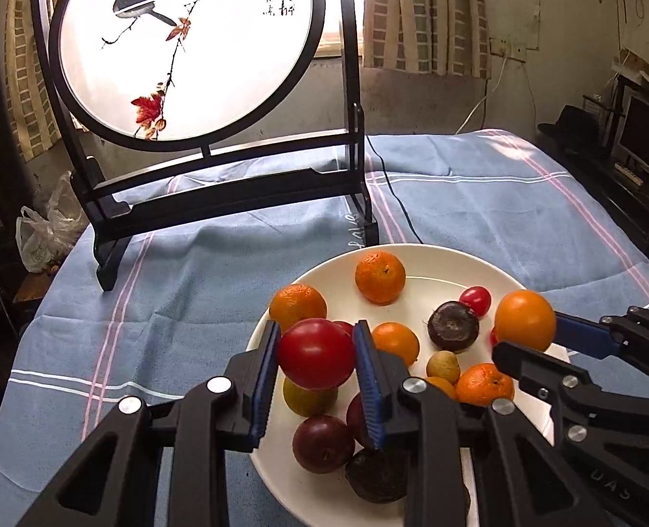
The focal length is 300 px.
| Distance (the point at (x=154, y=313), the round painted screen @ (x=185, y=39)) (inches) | 10.9 |
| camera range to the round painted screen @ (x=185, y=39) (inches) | 8.1 |
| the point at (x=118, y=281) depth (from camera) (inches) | 12.1 |
